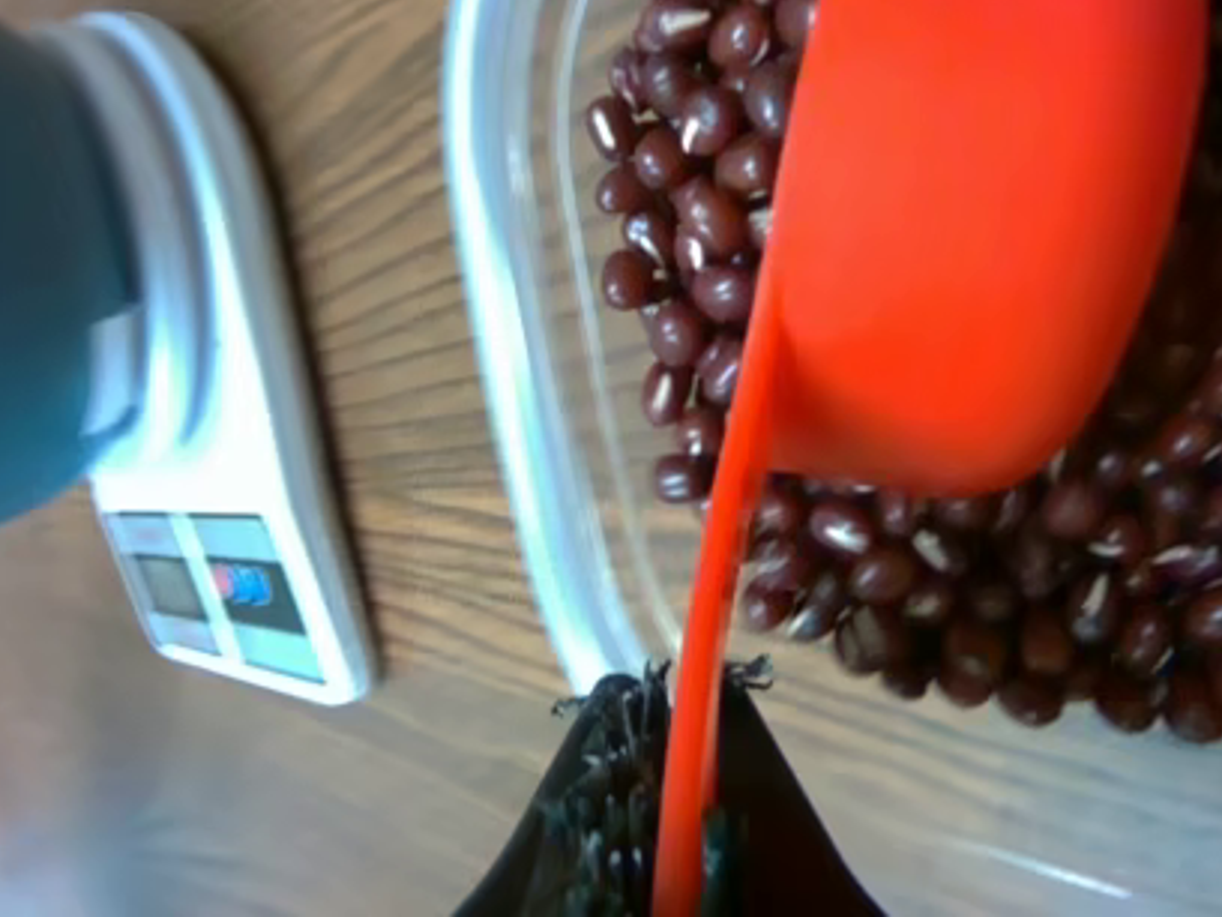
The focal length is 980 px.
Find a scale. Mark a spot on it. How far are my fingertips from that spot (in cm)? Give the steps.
Where the fingertips would meet: at (690, 730), depth: about 9.5 cm
Scale: at (211, 483), depth: about 29.6 cm
Ahead = object depth - fingertip depth = 29.6 - 9.5 = 20.1 cm
Right of the fingertips: about -14.7 cm
Down from the fingertips: about -0.1 cm
Total distance = sqrt(ahead^2 + right^2 + down^2) = sqrt(20.1^2 + (-14.7)^2 + (-0.1)^2) = 24.9 cm
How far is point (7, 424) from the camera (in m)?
0.236
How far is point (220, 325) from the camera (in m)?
0.269
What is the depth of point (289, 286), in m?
0.285
